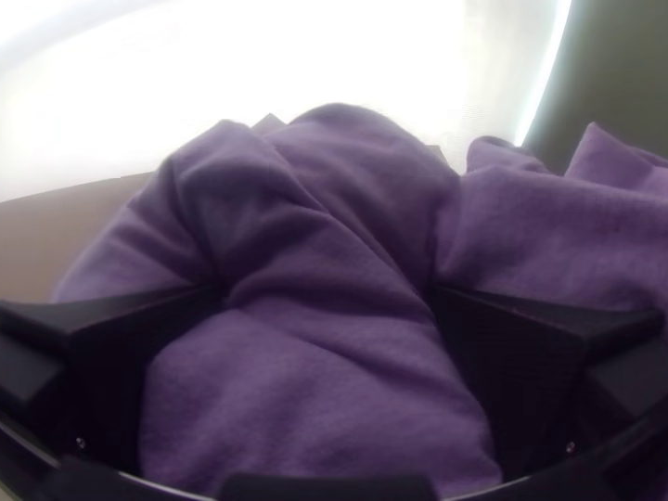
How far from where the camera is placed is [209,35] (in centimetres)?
31.9

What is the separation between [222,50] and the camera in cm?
33.5

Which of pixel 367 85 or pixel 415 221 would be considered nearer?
pixel 415 221

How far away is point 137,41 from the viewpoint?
0.304 meters

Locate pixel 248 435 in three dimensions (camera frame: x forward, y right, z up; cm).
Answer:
(5.8, -1.8, -4.0)

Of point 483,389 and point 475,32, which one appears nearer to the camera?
point 483,389

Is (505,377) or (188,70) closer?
(505,377)

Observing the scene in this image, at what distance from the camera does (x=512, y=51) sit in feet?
1.262

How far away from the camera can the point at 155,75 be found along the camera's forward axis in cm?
33.5

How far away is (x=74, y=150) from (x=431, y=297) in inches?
13.17

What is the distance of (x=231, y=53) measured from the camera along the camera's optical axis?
0.340m

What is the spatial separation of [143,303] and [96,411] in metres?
0.030

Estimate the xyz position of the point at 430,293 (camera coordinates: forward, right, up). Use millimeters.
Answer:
(97, 30, -14)

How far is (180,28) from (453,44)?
39.3 centimetres

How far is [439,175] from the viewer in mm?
109

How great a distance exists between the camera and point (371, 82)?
416 mm

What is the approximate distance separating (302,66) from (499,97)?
34.5 centimetres

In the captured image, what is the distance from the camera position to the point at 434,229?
10.7cm

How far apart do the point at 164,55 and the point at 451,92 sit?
0.439 m

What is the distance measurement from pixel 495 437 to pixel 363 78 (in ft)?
1.489

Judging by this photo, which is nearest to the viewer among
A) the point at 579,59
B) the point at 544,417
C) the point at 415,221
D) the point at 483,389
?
the point at 544,417

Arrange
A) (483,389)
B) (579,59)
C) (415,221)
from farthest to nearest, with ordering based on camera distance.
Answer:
1. (579,59)
2. (415,221)
3. (483,389)

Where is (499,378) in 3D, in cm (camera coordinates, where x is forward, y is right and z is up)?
(6.8, 4.1, -3.3)
